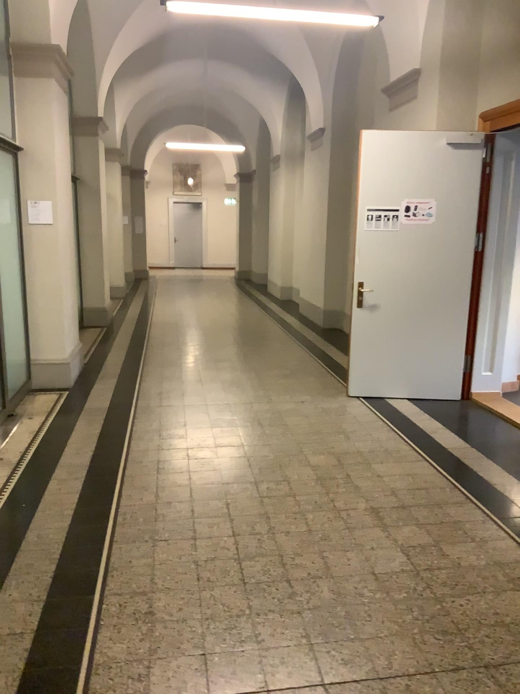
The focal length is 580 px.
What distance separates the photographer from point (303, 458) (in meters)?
3.92

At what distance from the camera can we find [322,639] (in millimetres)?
2205

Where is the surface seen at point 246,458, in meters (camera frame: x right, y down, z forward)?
(-0.08, 0.80, 3.90)

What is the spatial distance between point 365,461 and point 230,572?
1.55 metres

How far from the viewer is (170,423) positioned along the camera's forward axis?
455 cm

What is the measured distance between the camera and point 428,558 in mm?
2748

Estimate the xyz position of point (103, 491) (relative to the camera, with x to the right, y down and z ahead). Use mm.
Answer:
(-910, 882, 3371)

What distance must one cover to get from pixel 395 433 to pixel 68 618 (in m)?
2.80

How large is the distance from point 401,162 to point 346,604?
12.3 ft

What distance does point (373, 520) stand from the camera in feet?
10.2

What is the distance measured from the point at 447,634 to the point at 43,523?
201 centimetres

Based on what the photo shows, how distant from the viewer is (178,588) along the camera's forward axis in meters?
2.49

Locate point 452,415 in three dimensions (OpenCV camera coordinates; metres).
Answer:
(1.63, 0.63, 4.86)

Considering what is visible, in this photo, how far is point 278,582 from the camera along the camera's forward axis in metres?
2.54

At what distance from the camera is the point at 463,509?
324 centimetres

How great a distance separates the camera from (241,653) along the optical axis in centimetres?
213

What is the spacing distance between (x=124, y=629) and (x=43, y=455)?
1924mm
